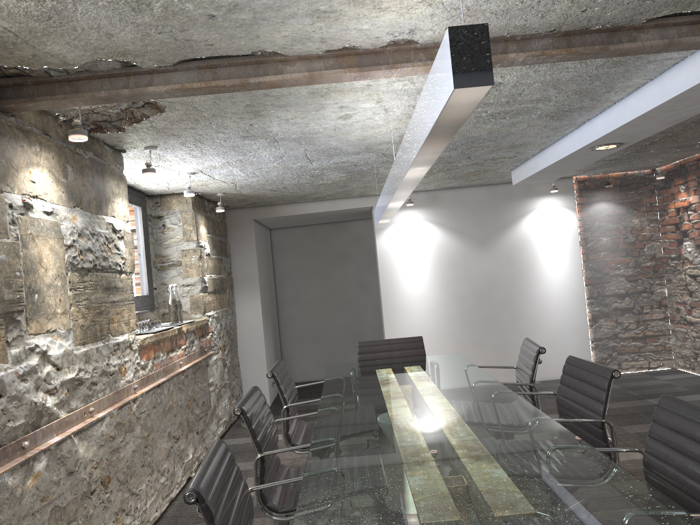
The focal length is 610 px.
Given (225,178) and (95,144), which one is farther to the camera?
(225,178)

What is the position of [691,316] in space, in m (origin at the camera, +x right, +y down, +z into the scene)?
(2.54, 0.40, 4.50)

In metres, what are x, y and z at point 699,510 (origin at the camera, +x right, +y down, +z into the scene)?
(0.96, 0.68, 1.66)

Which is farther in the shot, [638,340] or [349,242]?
[349,242]

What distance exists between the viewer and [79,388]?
8.85 feet

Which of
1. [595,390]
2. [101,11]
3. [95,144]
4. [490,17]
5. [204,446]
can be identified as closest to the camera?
[101,11]

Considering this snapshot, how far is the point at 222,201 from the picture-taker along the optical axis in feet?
19.4

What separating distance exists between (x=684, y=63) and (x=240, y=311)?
4.82 meters

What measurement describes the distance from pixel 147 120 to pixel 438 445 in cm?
202

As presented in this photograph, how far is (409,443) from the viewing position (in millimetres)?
2125

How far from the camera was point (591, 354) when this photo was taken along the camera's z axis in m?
6.47

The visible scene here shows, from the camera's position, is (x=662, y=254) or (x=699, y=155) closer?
(x=699, y=155)

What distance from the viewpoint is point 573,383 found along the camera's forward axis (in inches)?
108

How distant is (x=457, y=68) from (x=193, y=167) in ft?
10.9

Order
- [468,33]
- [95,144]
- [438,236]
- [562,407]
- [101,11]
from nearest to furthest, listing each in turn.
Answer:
[468,33], [101,11], [562,407], [95,144], [438,236]

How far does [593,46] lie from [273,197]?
408 centimetres

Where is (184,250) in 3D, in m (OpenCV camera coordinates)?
(-1.40, -0.10, 5.16)

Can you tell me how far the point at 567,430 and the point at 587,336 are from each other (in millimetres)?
4750

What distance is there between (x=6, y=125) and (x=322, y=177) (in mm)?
2952

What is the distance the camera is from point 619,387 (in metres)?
5.84

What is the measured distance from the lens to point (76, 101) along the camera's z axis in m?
2.28

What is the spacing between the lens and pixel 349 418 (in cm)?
257

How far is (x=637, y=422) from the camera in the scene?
4.59 m
